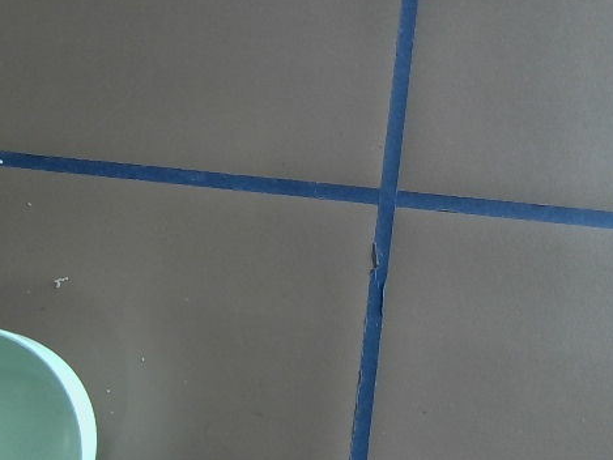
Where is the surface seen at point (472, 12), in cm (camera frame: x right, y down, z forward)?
(10.4, -13.7, 37.6)

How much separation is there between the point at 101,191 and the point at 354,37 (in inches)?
7.49

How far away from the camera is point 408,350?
363 mm

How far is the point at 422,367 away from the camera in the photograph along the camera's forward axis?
0.361 meters

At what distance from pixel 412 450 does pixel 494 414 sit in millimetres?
53

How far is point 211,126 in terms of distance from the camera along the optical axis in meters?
0.387

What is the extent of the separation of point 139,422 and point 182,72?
223 mm

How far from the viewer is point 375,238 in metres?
0.371

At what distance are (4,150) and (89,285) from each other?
10.7 cm

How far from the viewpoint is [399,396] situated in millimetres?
362

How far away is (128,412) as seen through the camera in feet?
1.240

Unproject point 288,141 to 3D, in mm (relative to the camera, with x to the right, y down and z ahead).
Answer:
(-12, -56, 381)

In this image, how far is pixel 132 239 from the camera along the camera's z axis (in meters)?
0.386

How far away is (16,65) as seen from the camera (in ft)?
1.327

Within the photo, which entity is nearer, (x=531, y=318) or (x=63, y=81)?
(x=531, y=318)

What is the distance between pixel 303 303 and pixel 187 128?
0.135 metres

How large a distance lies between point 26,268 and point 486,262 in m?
0.290

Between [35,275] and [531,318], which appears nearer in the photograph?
[531,318]

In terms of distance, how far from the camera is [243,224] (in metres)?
0.380

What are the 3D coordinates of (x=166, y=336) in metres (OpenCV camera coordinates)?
(-0.087, 0.066, 0.379)
